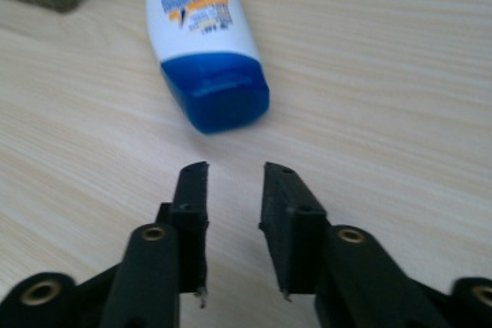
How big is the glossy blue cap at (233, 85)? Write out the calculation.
True size ≈ 4.5 cm
Opposite edges: (176, 100), (264, 78)
Size in pixels = √((264 - 176)² + (100 - 78)²) = 91 px
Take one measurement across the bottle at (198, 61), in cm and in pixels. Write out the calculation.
True size ≈ 5.0 cm
Opposite edges: (163, 74), (252, 42)
Size in pixels = √((252 - 163)² + (74 - 42)²) = 95 px
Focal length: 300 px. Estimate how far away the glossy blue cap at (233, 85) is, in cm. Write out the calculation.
Depth = focal length × true size / size in pixels = 300 × 4.5 / 91 = 14.8 cm
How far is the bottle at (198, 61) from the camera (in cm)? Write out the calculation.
Depth = focal length × true size / size in pixels = 300 × 5.0 / 95 = 15.8 cm
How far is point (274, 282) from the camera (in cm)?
12.4
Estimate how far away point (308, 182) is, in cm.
14.5
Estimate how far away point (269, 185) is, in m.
0.092
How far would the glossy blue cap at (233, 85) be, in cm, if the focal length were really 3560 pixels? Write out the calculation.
Depth = focal length × true size / size in pixels = 3560 × 4.5 / 91 = 176.0 cm
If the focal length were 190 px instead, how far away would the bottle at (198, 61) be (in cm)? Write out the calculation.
Depth = focal length × true size / size in pixels = 190 × 5.0 / 95 = 10.0 cm
